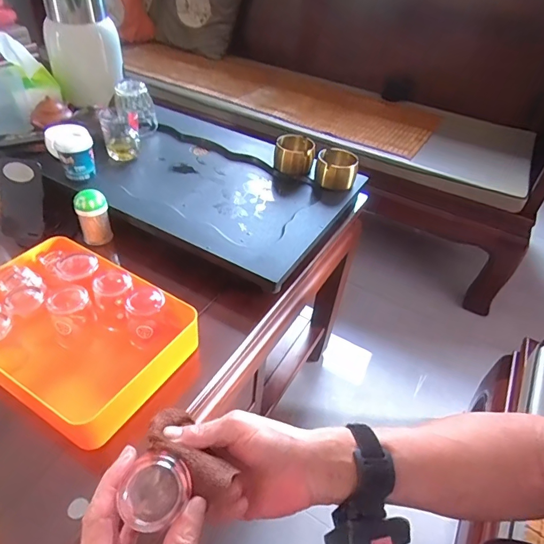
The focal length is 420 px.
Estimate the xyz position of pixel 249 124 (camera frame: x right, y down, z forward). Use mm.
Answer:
(-77, -514, 1467)

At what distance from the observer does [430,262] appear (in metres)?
1.35

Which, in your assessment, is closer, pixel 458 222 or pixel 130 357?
pixel 130 357

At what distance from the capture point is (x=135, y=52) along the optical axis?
186.9cm

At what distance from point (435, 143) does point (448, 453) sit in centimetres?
119.8

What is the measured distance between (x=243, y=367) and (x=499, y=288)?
1004 mm

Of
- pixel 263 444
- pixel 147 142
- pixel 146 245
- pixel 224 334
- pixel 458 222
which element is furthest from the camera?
pixel 458 222

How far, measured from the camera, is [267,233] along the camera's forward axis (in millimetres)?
679

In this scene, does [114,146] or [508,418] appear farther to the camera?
[114,146]

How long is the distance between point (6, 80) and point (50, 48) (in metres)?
0.12

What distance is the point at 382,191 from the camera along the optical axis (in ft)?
4.33

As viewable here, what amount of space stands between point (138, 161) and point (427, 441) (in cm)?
71.9

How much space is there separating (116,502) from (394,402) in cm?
94.9

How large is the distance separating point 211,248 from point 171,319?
0.412ft

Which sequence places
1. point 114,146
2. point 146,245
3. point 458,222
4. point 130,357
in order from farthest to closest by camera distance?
point 458,222
point 114,146
point 146,245
point 130,357

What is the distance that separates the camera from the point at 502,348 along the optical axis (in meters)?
1.35

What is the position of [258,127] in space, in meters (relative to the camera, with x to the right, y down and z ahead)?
(-0.045, -0.500, 1.451)

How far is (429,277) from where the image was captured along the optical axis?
137.8cm

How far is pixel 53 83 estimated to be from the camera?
932 mm

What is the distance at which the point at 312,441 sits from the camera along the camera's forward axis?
349 millimetres

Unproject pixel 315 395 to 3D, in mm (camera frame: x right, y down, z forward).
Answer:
(116, 334, 1133)

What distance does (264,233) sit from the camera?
67.9 cm

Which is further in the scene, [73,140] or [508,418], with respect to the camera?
[73,140]
